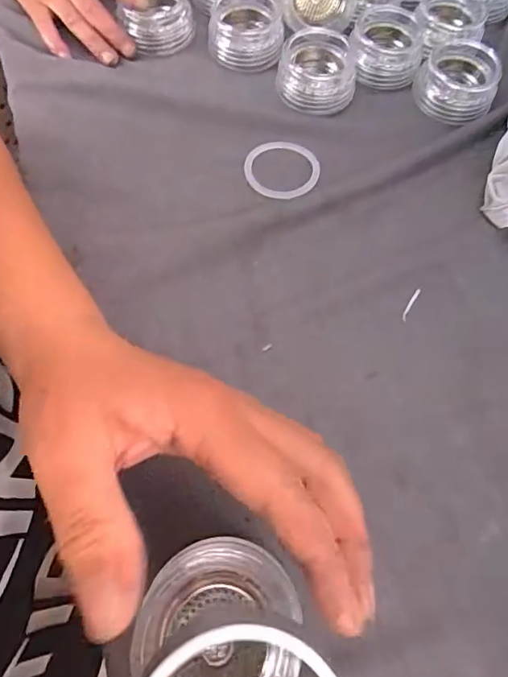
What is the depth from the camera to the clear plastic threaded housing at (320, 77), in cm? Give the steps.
Edges: (315, 27), (315, 115)
True size parallel to the image plane ≈ 7.0 cm
Size in the image = 115 − 27 = 88 px
Focal length ≈ 490 px
Depth = focal length × true size ÷ size in the image = 490 × 7.0 ÷ 88 = 39.0 cm
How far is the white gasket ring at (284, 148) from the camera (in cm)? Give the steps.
Edges: (243, 171), (320, 171)
True size parallel to the image plane ≈ 5.7 cm
Size in the image = 320 − 243 = 77 px
Depth = focal length × true size ÷ size in the image = 490 × 5.7 ÷ 77 = 36.3 cm
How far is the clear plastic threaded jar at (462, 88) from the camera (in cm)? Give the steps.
Edges: (413, 82), (499, 82)
True size parallel to the image plane ≈ 6.8 cm
Size in the image = 499 − 413 = 86 px
Depth = focal length × true size ÷ size in the image = 490 × 6.8 ÷ 86 = 38.7 cm
